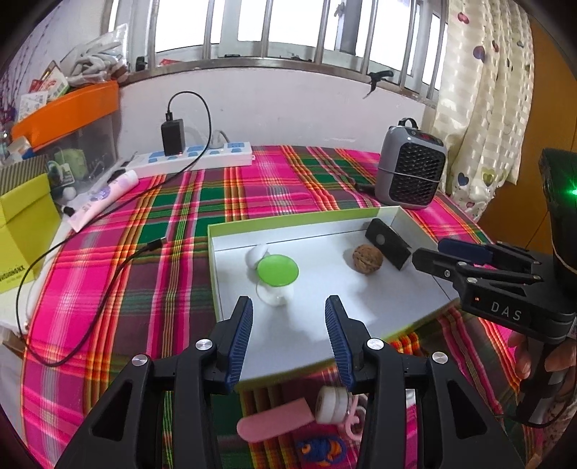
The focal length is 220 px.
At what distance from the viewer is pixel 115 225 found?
0.24 m

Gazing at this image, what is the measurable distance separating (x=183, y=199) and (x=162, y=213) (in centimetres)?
4.1

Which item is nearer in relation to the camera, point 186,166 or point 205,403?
point 205,403

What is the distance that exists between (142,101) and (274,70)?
328mm

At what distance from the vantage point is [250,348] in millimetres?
154

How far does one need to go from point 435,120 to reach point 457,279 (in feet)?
2.22

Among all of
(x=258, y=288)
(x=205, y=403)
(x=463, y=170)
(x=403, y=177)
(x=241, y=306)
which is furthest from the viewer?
(x=463, y=170)

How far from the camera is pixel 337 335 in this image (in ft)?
0.29

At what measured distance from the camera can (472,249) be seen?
0.15m

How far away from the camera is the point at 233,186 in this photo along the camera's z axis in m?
0.33

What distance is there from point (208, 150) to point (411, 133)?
1.144 ft

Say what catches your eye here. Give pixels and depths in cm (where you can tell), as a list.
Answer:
- small clear bottle (276,277)
- white spool (331,404): 10.8 cm

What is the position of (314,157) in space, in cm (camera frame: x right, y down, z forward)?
(5.7, -19.1, 45.7)

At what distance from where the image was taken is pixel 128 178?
0.945ft

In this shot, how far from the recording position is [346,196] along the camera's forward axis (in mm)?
329

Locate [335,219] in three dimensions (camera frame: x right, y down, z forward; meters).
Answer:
(0.052, -0.029, 0.244)

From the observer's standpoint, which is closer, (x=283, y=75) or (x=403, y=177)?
(x=403, y=177)

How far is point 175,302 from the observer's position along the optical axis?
0.572 feet
